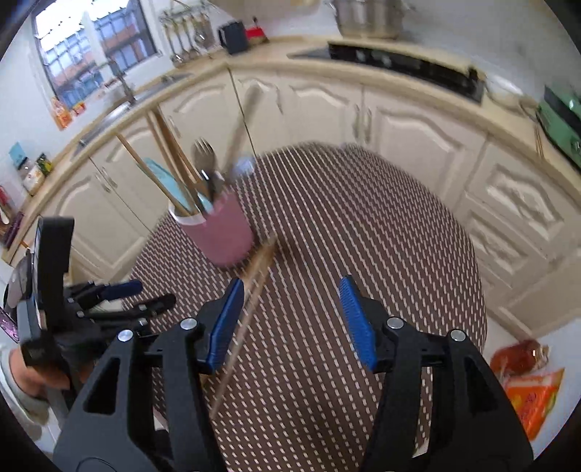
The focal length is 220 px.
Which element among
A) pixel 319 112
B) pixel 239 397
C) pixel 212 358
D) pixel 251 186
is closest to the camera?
pixel 212 358

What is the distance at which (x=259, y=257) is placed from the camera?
320 mm

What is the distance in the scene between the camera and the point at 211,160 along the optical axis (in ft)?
0.87

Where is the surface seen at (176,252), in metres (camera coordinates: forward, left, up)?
(0.348, 0.200, -0.049)

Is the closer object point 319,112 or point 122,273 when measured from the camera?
point 319,112

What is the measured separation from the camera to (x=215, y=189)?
280mm

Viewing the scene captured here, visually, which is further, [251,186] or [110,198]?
[110,198]

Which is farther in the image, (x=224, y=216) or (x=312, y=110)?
(x=312, y=110)

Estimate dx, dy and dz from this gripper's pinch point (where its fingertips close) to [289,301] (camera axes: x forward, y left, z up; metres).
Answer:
(0.147, 0.005, -0.062)

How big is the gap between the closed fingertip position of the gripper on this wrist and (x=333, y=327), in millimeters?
156

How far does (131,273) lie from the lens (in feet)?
1.10

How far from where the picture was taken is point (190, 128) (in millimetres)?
1043

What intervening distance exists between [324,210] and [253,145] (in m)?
1.23

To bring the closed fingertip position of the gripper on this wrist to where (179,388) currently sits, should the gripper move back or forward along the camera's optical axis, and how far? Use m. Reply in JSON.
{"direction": "back", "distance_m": 0.083}

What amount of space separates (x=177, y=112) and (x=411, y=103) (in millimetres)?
1053

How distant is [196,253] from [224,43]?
1.35m

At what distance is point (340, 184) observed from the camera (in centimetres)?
38.7

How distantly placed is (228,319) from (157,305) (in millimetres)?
143

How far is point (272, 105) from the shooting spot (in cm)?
97.8

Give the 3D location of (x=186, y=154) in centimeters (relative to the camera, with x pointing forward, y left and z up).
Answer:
(111.7, 59.4, 39.7)

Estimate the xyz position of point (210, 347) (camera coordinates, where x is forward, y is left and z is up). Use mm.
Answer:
(69, 30, -45)

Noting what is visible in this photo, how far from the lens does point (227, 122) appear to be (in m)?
1.19

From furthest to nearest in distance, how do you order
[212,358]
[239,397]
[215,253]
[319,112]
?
1. [319,112]
2. [215,253]
3. [239,397]
4. [212,358]

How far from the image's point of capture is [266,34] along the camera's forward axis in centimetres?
125.1

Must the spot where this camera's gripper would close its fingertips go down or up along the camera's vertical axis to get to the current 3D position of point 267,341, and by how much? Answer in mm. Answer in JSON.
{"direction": "down", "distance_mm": 107}

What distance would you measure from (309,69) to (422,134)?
445mm

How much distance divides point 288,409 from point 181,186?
30.5 cm
